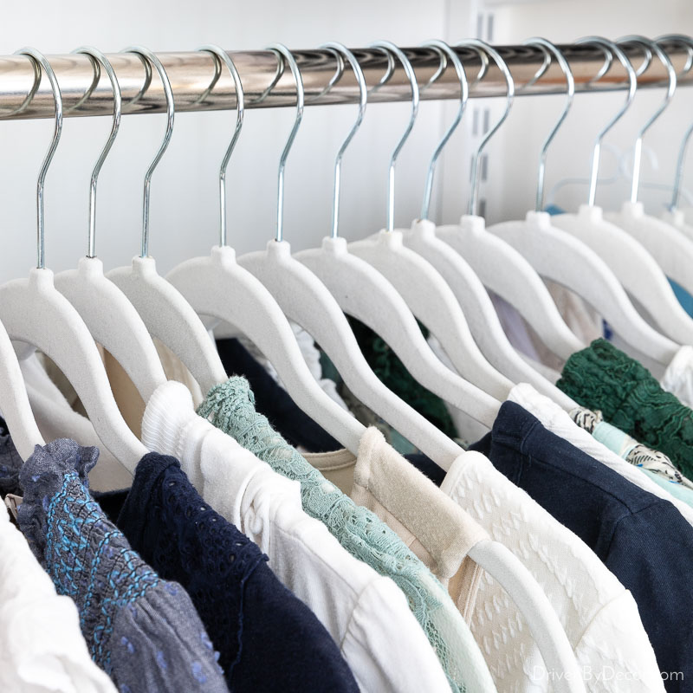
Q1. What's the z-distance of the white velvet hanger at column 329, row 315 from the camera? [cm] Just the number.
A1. 82.6

